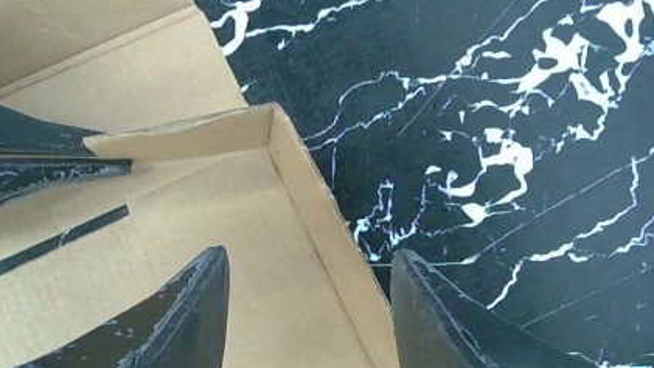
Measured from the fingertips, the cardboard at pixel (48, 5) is 6.0 in away.
